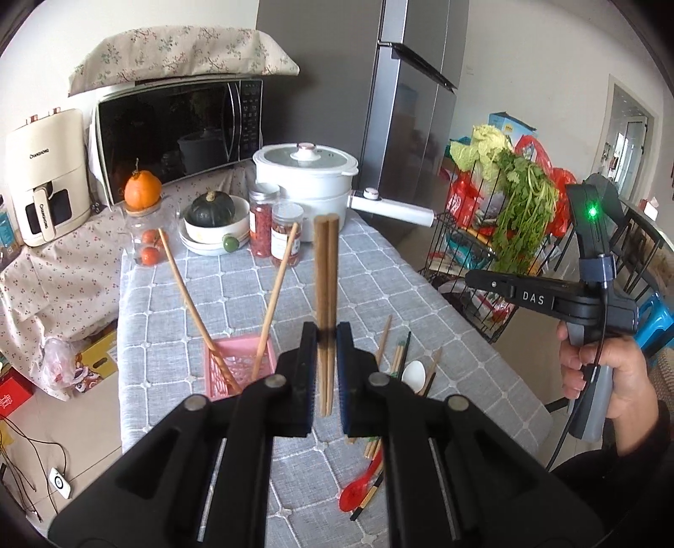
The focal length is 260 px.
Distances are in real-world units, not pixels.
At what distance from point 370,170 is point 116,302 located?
811 millimetres

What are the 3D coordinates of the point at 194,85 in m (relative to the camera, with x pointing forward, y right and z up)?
(0.441, -0.308, 0.421)

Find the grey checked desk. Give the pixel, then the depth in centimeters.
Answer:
(236, 295), 44.6 centimeters

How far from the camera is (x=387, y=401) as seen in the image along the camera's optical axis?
69mm

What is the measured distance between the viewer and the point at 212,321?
39.2 cm

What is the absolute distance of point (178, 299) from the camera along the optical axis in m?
0.416

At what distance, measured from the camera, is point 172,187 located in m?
0.576

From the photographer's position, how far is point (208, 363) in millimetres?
237

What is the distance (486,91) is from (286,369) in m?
3.008

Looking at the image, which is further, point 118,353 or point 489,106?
point 489,106

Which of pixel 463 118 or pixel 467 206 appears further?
pixel 463 118

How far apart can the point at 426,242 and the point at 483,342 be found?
948mm

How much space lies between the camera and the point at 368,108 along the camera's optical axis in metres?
0.627

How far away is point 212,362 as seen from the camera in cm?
25.1

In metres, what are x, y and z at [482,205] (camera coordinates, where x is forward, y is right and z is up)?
(0.485, 0.346, 0.132)

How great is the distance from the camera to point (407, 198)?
1.033 meters

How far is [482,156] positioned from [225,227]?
20.63 inches
